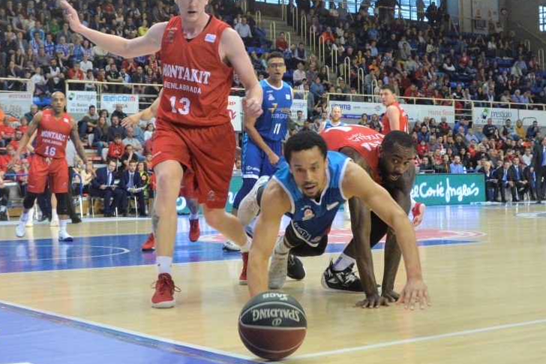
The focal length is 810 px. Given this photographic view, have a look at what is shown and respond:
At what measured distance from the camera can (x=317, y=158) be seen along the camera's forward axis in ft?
14.3

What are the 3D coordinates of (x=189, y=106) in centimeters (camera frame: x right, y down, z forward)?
(-61, -55, 598)

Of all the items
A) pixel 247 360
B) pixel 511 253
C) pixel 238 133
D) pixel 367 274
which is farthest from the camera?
pixel 238 133

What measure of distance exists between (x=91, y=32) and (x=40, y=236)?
7.06 meters

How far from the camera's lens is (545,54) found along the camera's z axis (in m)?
42.2

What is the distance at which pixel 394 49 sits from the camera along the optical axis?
3430 cm

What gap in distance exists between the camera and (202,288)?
6606mm

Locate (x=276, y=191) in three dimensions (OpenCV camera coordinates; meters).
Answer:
(0.02, 0.06, 4.74)

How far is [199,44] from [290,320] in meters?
2.81

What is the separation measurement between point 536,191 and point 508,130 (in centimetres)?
810

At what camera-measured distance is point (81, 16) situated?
24.8m

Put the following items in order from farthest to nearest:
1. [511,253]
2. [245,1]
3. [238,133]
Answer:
1. [245,1]
2. [238,133]
3. [511,253]

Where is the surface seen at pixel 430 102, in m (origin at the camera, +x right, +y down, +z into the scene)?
(6.06, -3.05, 31.06)

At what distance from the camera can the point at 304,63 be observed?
2900 centimetres

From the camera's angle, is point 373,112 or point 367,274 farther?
point 373,112

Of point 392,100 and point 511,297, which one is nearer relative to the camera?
point 511,297

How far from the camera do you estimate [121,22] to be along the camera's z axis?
82.3 feet

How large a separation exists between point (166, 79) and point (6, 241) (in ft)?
22.0

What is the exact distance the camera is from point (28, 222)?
49.7 feet

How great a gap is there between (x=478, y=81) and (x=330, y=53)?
6860 mm

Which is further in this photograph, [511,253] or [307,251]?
[511,253]

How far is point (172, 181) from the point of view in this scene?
577 centimetres

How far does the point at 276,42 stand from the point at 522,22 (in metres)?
18.7
